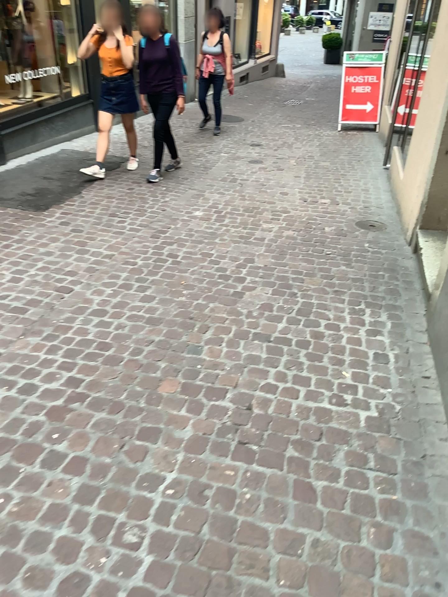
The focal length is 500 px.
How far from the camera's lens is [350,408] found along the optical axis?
220 centimetres

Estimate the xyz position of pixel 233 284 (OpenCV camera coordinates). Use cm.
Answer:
(7, -5, 323)

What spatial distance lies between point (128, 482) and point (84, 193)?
3469 mm

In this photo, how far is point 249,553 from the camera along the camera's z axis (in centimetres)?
157

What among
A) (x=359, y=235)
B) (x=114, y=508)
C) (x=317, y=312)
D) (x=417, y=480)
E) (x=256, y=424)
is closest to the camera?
(x=114, y=508)

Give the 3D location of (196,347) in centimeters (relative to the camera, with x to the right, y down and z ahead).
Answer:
(-14, 29, 259)

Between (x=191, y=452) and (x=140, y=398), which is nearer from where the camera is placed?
(x=191, y=452)

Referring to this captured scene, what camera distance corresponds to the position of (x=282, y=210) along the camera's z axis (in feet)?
15.0

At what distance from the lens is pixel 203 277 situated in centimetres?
331

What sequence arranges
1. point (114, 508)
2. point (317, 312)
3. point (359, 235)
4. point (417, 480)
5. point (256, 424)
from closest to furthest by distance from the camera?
1. point (114, 508)
2. point (417, 480)
3. point (256, 424)
4. point (317, 312)
5. point (359, 235)

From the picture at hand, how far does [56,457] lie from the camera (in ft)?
6.23

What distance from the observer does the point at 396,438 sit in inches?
80.0

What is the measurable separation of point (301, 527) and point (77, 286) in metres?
2.08

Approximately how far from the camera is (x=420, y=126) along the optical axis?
13.1ft

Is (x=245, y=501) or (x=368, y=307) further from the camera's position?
(x=368, y=307)

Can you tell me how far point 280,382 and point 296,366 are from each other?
0.52ft

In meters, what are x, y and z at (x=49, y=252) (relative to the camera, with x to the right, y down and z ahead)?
(-1.26, -0.29, 3.60)

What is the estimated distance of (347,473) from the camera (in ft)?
6.12

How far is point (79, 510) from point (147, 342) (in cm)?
105

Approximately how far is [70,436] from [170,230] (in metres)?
2.31

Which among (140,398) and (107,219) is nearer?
(140,398)

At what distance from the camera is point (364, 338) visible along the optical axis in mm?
2693

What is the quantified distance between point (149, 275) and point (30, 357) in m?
1.06
